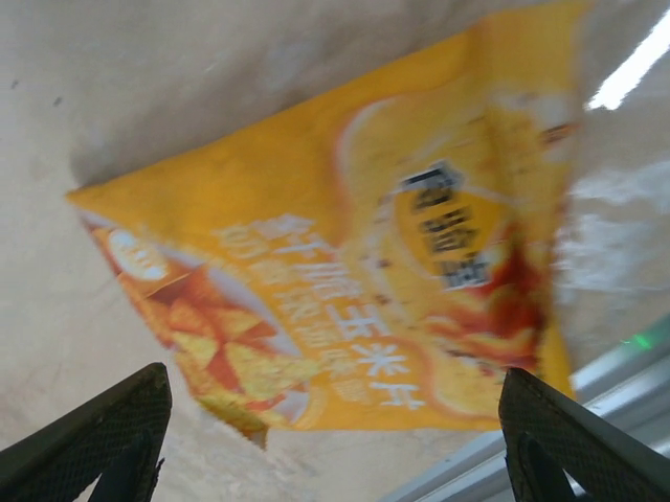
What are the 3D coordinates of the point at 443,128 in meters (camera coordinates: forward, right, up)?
(0.076, 0.020, 0.022)

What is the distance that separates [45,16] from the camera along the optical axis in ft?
0.36

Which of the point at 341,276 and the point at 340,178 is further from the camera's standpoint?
the point at 341,276

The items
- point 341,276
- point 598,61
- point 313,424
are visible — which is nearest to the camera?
point 598,61

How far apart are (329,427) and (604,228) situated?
12.3cm

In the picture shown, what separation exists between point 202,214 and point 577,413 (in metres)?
0.09

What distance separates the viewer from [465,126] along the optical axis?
0.247ft

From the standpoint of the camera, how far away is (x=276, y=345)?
0.453 feet

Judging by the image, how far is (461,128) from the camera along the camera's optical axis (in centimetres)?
7.6

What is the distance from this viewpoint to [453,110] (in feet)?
0.24

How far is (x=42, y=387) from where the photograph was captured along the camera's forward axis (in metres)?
0.25

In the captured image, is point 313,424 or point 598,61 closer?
point 598,61

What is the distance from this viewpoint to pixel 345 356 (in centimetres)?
13.4

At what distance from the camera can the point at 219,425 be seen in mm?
222

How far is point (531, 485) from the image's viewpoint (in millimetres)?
80

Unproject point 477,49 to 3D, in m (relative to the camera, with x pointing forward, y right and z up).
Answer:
(0.069, 0.025, 0.034)

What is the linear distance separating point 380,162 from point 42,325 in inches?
8.11

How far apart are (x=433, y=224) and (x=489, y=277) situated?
19mm

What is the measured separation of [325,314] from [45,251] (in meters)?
0.13

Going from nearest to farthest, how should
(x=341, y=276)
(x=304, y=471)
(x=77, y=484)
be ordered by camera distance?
(x=77, y=484) < (x=341, y=276) < (x=304, y=471)

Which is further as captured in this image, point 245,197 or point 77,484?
point 245,197

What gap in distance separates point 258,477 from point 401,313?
0.19 metres

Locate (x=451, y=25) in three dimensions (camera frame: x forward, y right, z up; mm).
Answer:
(88, 26, 48)
